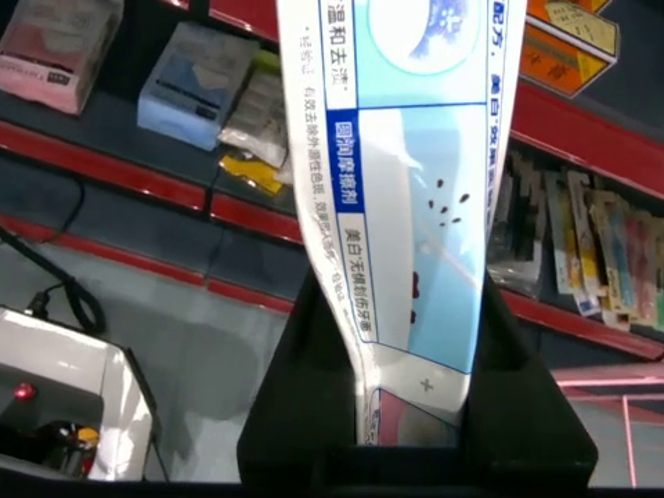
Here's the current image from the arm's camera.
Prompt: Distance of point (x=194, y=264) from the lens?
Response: 1083 mm

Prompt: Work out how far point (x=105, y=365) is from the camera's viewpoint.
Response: 874 mm

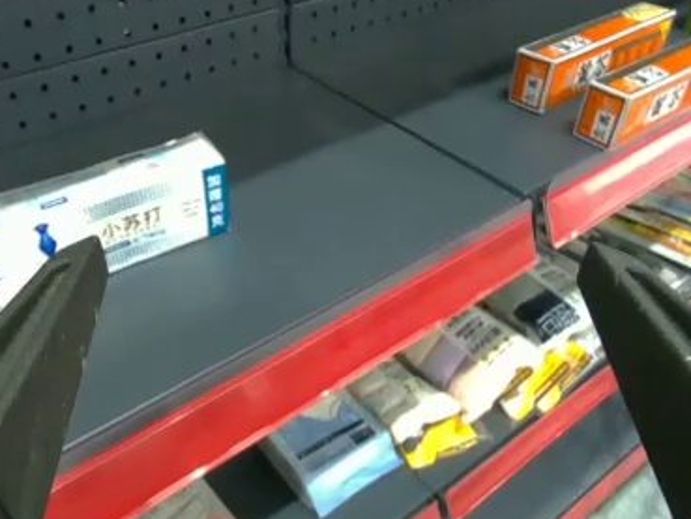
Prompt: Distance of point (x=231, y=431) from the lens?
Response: 323 mm

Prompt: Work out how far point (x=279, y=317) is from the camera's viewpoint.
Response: 346 mm

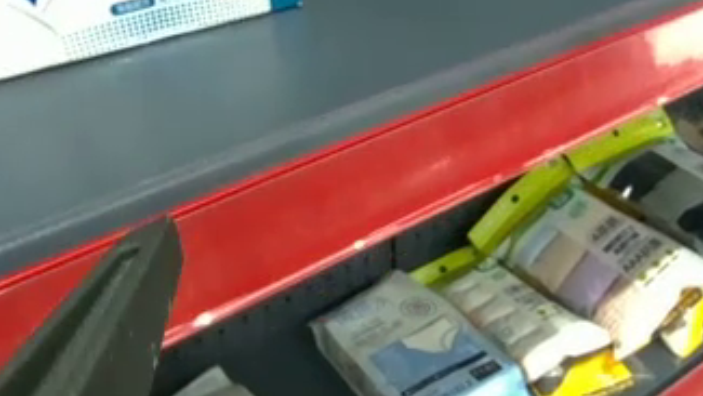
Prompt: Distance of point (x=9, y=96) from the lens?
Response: 295 mm

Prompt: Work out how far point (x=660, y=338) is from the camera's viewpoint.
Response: 695 mm

